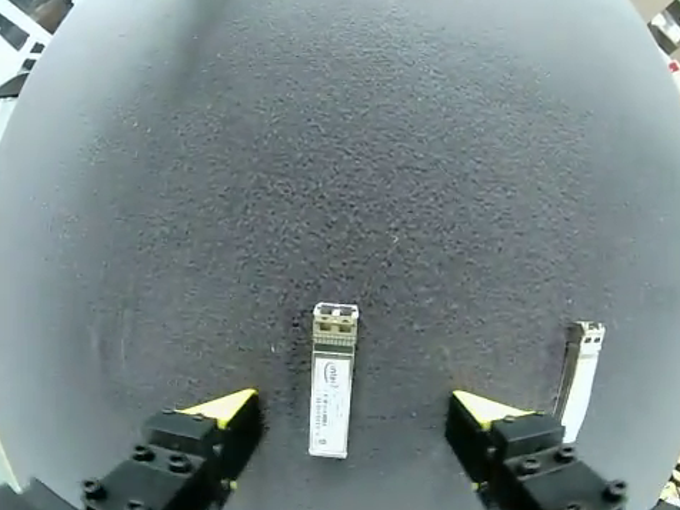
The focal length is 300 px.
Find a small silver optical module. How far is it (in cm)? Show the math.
Location: (332, 382)
Edges: (310, 378), (351, 382)
Span in pixels = √((351 - 310)² + (382 - 378)²) = 41 px
Actual span ≈ 1.4 cm
Depth = focal length × actual span / span in pixels = 300 × 1.4 / 41 = 10.2 cm
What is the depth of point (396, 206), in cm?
10.1
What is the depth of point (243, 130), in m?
0.102
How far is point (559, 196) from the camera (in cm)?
10.1
